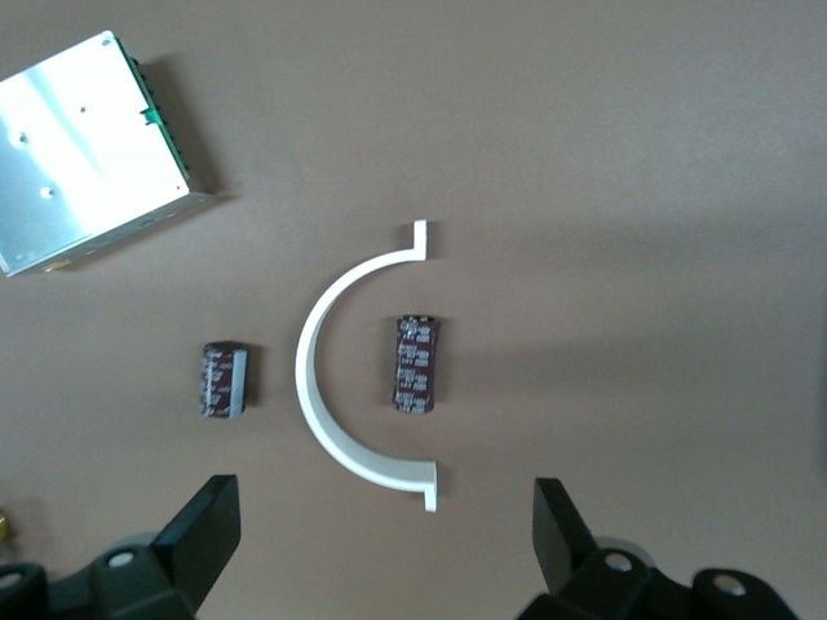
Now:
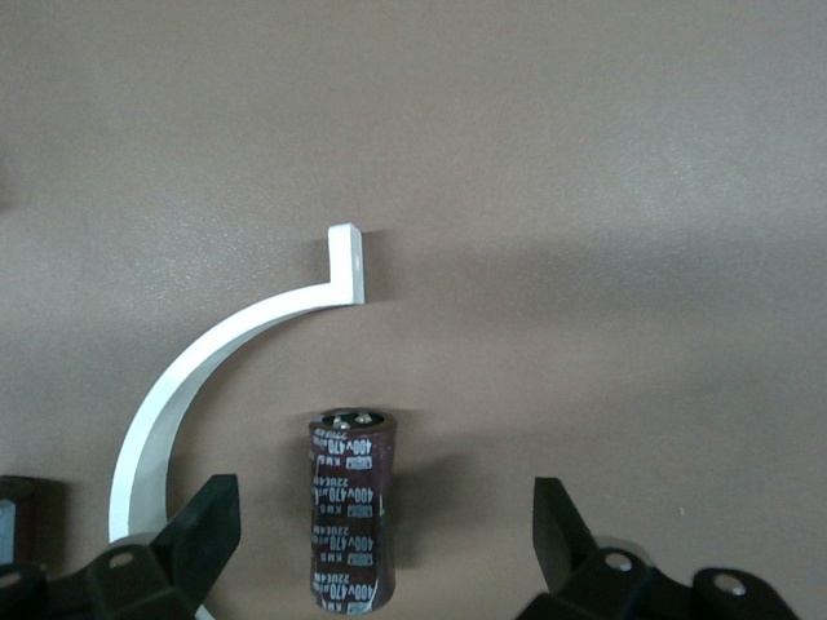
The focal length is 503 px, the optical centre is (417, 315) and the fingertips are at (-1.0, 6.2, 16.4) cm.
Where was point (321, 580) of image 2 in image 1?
[399, 396]
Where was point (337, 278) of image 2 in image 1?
[418, 247]
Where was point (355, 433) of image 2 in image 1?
[422, 324]
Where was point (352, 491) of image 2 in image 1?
[418, 352]
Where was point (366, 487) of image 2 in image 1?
[425, 351]
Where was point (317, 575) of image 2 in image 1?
[397, 393]
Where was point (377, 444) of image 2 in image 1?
[433, 330]
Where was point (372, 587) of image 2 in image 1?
[425, 400]
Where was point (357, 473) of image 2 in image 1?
[421, 343]
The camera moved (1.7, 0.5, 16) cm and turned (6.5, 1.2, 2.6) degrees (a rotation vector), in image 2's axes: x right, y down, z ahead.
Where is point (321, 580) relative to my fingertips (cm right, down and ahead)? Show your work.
Same point in image 1: (399, 396)
Lens distortion: small
With the camera's turn undone = (399, 396) rotated by (-6.5, -1.2, -2.6) degrees = (393, 457)
Shift in y = 457 - 580 = -123 px
Pixels from centre = 457 - 315 = 142 px
Depth = (focal length * move down - pixels from centre * move ahead) / shift = (503 * 0.5 - 142 * 16) / (-123) = (251.5 - 2272) / (-123) = -2020.5 / (-123) = 16.4 cm
Right of the camera = (x - centre x) * depth / focal length = (321 - 417) * 16.4 / 503 = -3.1 cm
Down from the camera = (y - centre y) * depth / focal length = (580 - 315) * 16.4 / 503 = 8.6 cm
Offset = (right, down, depth) - fingertips = (-3.1, 8.6, 16.4) - (-1.0, 6.2, 16.4) = (-2.1, 2.4, 0.0) cm
Is that point where the fingertips would close? no
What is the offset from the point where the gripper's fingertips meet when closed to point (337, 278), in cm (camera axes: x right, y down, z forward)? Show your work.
Same point in image 1: (418, 247)
Lens distortion: small
With the camera's turn undone = (418, 247) rotated by (-6.5, -1.2, -2.6) degrees = (406, 305)
Shift in x = 406 - 337 = 69 px
Pixels from centre = 406 - 417 = -11 px
Depth = (focal length * move right - pixels from centre * move ahead) / shift = (503 * 1.7 - (-11) * 16) / 69 = (855.1 - (-176)) / 69 = 1031.1 / 69 = 14.9 cm
Right of the camera = (x - centre x) * depth / focal length = (337 - 417) * 14.9 / 503 = -2.4 cm
Down from the camera = (y - centre y) * depth / focal length = (278 - 315) * 14.9 / 503 = -1.1 cm
Offset = (right, down, depth) - fingertips = (-2.4, -1.1, 14.9) - (-1.0, 6.2, 16.4) = (-1.4, -7.3, -1.5) cm
Is that point where the fingertips would close? no
